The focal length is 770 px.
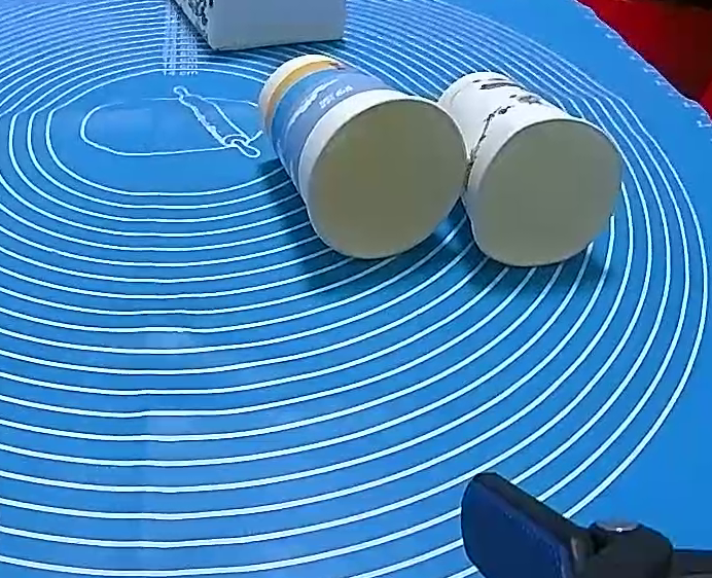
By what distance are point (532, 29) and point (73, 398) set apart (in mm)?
445

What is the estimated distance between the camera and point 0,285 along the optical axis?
279 millimetres

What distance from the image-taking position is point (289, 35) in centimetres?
46.4

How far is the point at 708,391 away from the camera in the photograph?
0.279m

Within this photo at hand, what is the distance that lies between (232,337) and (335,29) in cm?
27.7

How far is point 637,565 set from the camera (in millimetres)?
89

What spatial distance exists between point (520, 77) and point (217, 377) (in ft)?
1.029

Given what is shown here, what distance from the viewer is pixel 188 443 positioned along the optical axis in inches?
9.24

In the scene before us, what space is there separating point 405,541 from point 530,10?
47.8cm

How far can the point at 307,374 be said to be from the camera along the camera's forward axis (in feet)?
0.862

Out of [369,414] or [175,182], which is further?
[175,182]

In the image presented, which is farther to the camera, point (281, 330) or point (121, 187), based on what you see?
point (121, 187)

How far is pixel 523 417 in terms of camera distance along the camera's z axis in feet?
0.850

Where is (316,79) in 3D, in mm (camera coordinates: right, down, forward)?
(-15, -87, 313)

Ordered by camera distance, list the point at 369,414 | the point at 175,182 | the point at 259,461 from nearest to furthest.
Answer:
the point at 259,461 → the point at 369,414 → the point at 175,182

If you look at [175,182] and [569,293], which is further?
[175,182]

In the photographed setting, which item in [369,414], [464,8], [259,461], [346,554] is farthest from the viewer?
[464,8]

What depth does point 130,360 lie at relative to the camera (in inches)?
10.17

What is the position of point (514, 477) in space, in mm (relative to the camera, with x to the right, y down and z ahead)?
(52, 60, 239)

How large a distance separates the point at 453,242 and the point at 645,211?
115 millimetres

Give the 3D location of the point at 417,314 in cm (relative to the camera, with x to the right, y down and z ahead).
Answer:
(2.3, 0.9, 29.3)

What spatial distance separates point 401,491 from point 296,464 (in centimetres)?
3.4

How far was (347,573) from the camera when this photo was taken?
0.679 feet
